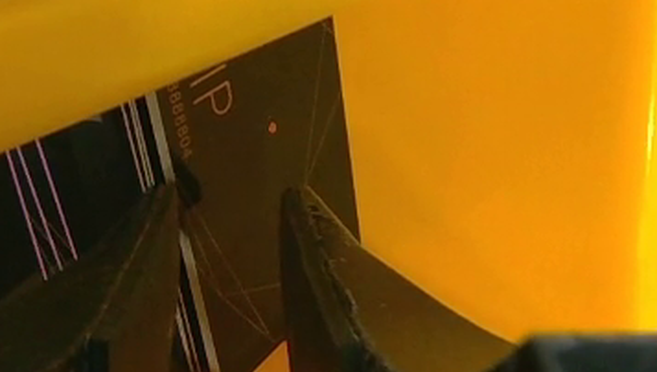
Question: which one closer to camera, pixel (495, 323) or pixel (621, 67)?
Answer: pixel (621, 67)

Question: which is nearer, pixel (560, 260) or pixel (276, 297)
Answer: pixel (560, 260)

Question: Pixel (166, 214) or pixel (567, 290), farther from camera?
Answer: pixel (567, 290)

